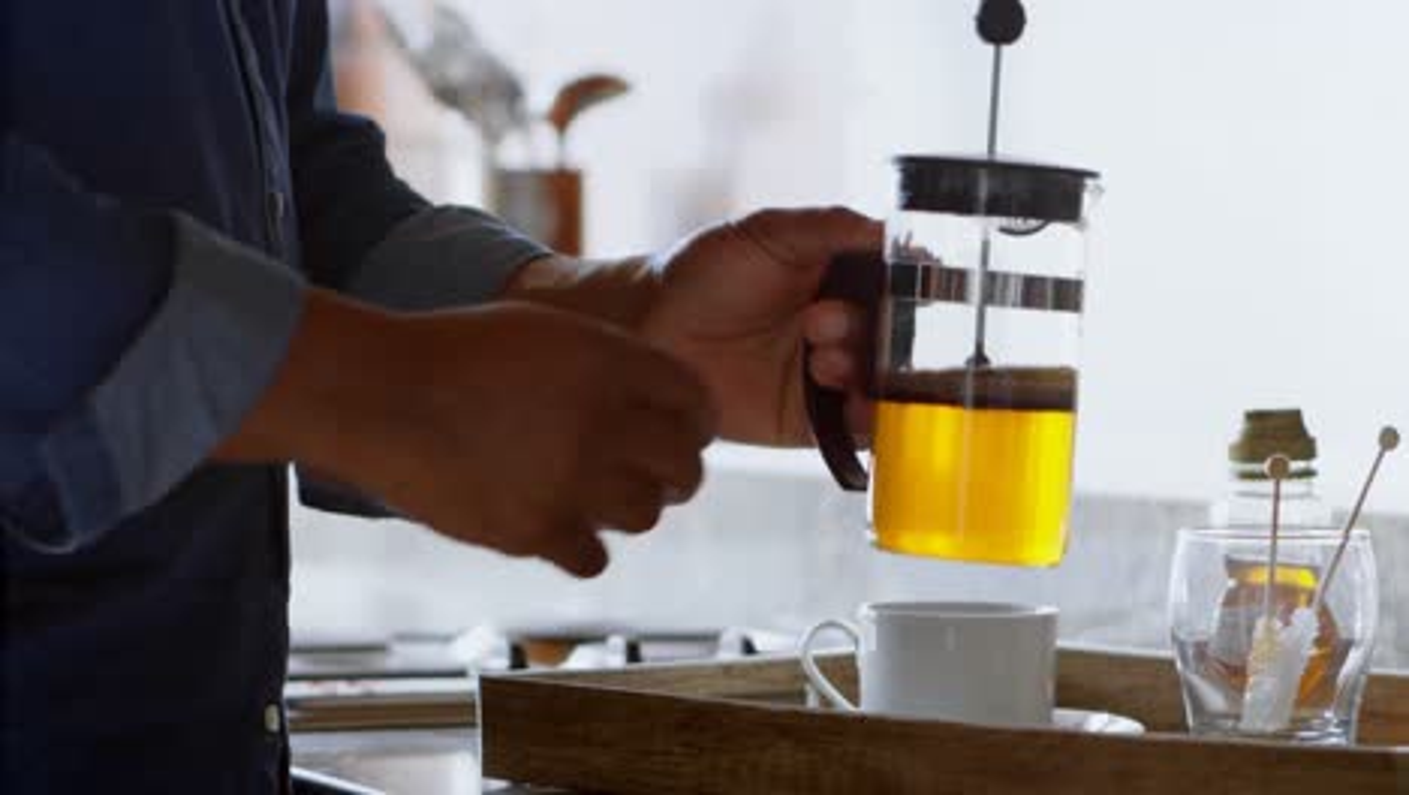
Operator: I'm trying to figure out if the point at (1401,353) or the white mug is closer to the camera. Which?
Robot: white mug
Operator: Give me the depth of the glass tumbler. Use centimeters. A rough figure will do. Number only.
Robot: 180
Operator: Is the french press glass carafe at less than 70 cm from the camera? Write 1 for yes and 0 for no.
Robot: 0
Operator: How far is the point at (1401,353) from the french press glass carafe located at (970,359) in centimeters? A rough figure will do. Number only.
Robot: 58
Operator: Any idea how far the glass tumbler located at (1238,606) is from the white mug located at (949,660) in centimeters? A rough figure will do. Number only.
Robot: 13
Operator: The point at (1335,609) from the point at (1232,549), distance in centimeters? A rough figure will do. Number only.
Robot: 6
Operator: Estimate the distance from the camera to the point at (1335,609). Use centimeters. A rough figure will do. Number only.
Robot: 178
